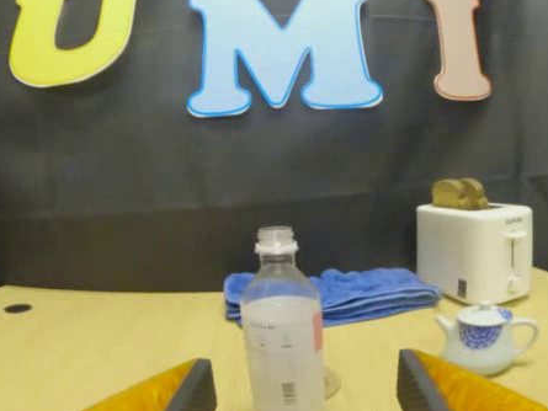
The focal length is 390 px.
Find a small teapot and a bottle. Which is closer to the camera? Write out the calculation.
Small teapot: at (479, 334), depth ≈ 35.4 cm
Bottle: at (282, 303), depth ≈ 28.1 cm
Compare the depths: 28.1 < 35.4
Closer: bottle
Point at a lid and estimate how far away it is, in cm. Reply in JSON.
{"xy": [276, 239], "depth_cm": 30.2}
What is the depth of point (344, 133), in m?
0.720
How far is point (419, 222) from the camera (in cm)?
69.5
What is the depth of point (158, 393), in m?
0.113
